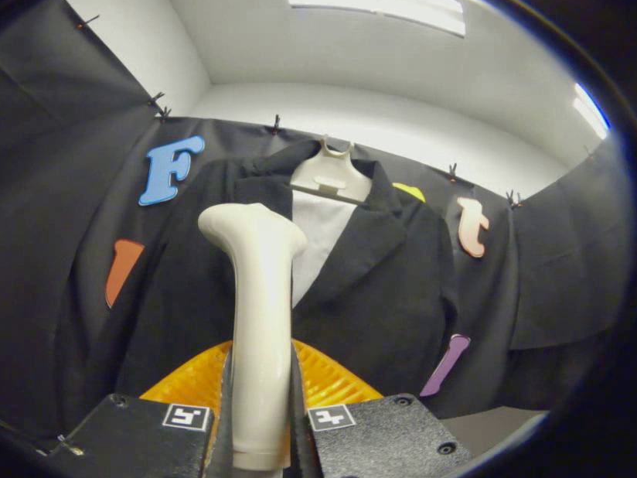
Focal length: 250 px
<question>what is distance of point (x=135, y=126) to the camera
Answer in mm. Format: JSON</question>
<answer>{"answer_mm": 327}</answer>
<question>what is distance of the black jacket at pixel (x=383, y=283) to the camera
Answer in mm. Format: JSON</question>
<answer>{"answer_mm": 115}</answer>
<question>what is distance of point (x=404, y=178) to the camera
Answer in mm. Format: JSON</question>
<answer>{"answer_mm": 395}</answer>
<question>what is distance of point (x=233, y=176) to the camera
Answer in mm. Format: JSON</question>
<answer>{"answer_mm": 130}</answer>
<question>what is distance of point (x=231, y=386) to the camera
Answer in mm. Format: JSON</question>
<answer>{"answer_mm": 78}</answer>
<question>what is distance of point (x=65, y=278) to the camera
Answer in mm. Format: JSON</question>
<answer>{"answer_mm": 214}</answer>
